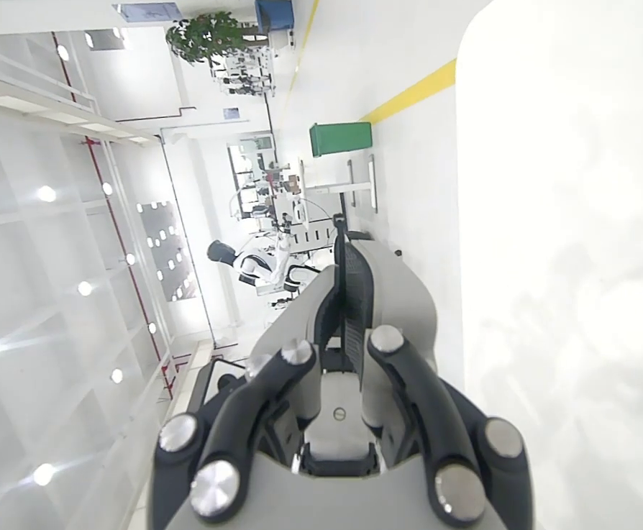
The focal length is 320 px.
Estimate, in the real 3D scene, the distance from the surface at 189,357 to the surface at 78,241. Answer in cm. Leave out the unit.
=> 352.5
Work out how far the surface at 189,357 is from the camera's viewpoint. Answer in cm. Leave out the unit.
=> 787.3
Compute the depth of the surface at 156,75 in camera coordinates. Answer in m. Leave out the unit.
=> 6.399
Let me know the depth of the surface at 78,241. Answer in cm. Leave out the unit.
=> 571.6
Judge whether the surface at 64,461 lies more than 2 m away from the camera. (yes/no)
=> yes
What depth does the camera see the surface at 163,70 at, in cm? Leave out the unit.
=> 639.0
